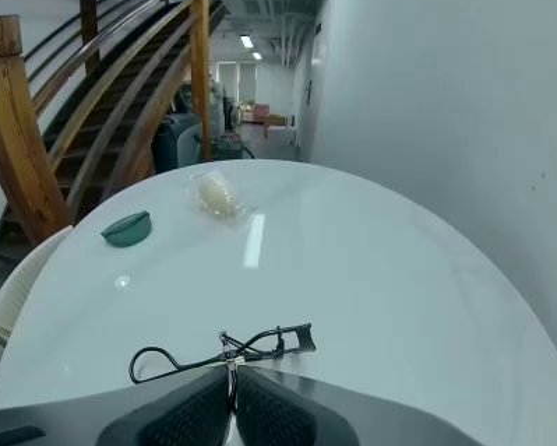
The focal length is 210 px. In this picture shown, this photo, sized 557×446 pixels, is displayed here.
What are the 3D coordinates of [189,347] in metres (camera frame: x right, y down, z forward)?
(-0.055, 0.078, 0.110)

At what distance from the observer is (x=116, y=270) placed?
154mm

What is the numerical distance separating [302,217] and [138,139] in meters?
1.524

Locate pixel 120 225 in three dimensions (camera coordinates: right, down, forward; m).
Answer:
(-0.164, -0.003, 0.186)

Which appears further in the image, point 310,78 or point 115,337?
point 310,78

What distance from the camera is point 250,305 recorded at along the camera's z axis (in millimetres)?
146

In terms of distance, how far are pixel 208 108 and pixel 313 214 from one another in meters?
2.475

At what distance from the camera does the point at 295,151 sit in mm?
3960

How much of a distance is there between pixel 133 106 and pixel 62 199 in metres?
1.197

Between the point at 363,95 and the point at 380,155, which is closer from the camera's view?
the point at 380,155

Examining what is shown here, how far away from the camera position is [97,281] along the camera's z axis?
138mm

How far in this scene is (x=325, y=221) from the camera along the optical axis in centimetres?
26.5

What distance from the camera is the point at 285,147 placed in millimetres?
4202

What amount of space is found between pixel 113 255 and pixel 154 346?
4.64 inches

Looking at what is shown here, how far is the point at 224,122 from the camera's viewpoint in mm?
2985

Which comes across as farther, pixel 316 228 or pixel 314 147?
pixel 314 147

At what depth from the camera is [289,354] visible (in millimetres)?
114
